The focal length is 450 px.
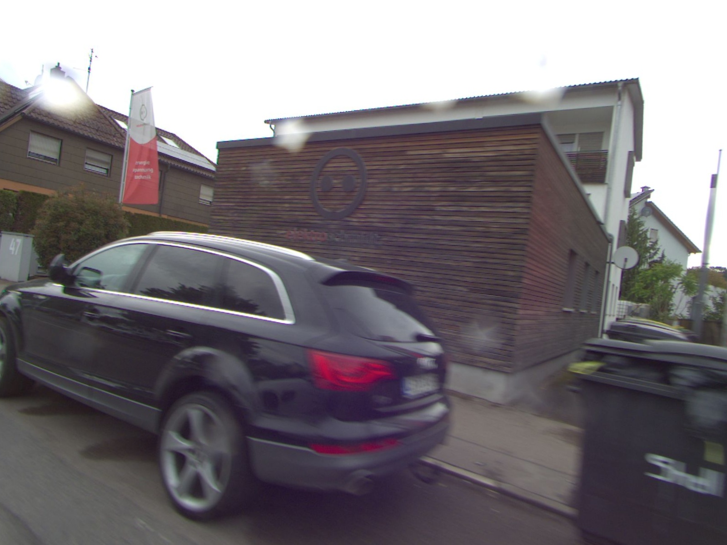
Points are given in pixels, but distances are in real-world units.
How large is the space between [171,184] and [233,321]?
25723 millimetres

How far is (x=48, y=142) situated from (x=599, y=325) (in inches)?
951

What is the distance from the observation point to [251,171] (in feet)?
30.2

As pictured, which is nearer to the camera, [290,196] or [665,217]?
[290,196]

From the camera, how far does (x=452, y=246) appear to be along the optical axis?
6.60 m

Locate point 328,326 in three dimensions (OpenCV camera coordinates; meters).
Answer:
(-0.20, 0.31, 2.65)

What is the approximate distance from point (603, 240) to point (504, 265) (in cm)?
892

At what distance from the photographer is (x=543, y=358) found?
765 cm

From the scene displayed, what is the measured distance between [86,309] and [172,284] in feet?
2.90

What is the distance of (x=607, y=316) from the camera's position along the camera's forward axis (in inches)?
707

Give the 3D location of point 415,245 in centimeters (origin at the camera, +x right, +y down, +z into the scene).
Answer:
(82, -40, 700)

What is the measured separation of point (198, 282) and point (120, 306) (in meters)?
0.67

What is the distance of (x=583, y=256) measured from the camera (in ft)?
34.0

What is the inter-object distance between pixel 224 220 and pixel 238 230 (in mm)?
486

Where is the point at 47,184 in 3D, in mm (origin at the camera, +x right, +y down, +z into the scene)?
(-14261, -3821, 20987)

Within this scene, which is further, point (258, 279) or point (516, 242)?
point (516, 242)

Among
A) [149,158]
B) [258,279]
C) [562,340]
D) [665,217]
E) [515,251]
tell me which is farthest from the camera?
[665,217]

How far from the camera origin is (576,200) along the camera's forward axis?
29.1ft

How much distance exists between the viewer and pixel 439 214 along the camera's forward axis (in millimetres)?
6811

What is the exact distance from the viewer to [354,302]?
272 cm

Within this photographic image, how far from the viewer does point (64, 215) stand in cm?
1526

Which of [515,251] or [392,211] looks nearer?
[515,251]

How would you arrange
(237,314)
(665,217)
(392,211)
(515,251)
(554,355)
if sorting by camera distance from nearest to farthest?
(237,314), (515,251), (392,211), (554,355), (665,217)
